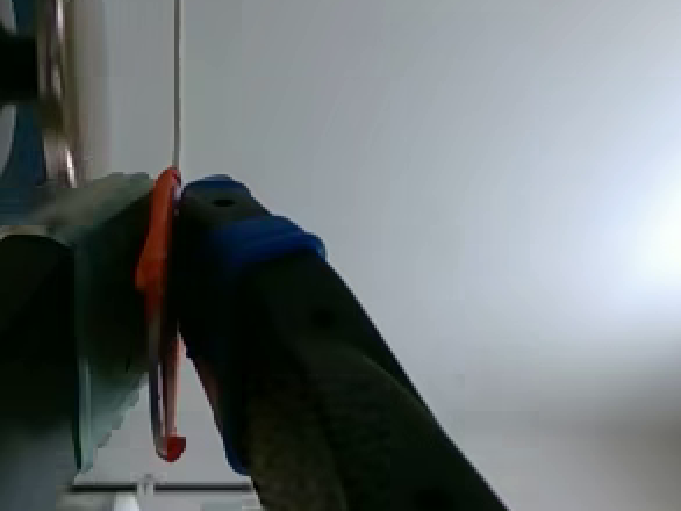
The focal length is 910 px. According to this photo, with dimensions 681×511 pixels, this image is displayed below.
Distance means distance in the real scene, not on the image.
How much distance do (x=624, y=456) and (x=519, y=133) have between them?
1.557 m

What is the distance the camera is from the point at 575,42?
4.246 feet

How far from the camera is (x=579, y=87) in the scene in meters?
1.376

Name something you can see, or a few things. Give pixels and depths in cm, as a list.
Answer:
- metal cap (68,49): 12.0 cm

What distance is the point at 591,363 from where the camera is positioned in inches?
89.64

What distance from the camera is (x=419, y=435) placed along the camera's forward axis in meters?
0.076

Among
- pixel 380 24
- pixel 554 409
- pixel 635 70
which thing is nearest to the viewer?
pixel 380 24

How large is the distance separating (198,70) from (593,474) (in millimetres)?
1885

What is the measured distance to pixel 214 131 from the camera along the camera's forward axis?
141.5 cm

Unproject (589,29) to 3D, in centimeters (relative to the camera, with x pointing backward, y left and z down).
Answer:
(-126.8, -34.1, -31.4)

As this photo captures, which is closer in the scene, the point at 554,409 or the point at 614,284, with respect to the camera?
the point at 614,284

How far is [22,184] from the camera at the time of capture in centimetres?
58.1

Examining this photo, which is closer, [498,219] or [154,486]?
[498,219]

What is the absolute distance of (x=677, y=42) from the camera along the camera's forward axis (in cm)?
130.3

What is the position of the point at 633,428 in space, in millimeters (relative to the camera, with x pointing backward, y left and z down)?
(-2704, -823, 486)

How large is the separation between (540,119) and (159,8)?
62.0 cm

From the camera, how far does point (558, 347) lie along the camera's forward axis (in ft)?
7.176

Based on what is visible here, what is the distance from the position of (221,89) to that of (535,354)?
118.0 cm
